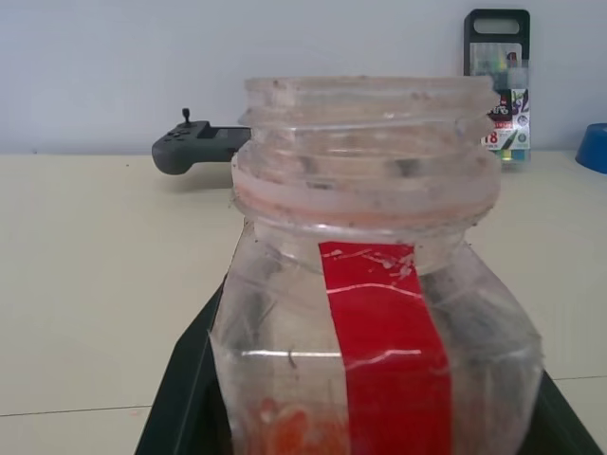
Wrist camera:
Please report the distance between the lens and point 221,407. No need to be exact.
Approximately 6 cm
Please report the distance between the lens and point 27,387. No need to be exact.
Approximately 19 cm
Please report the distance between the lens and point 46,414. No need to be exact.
Approximately 18 cm
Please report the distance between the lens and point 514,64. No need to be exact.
Approximately 47 cm
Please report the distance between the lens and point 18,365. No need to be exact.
Approximately 20 cm
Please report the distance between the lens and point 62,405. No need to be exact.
Approximately 18 cm
